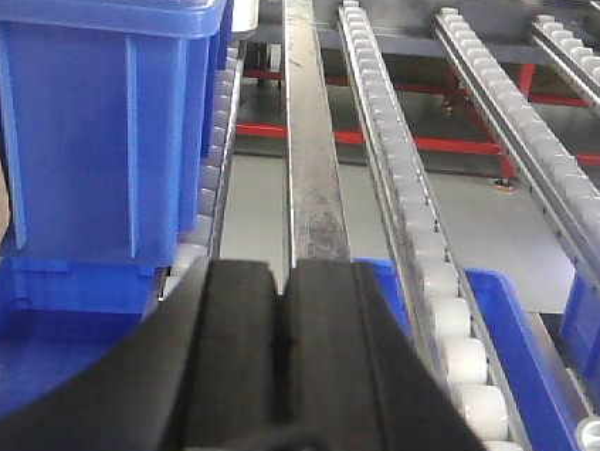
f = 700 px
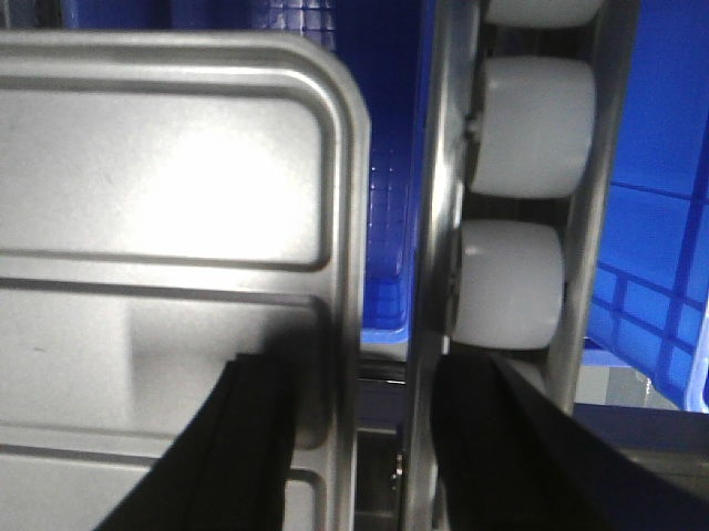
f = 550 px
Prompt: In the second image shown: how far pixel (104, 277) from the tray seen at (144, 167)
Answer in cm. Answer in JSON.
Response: {"answer_cm": 2.9}

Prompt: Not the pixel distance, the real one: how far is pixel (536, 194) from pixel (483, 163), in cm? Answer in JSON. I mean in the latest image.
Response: {"answer_cm": 1.5}

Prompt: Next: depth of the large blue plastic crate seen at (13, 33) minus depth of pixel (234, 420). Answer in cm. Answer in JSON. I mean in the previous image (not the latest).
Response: {"answer_cm": 25.1}

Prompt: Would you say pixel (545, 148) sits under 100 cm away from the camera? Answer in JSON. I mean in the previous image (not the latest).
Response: {"answer": true}

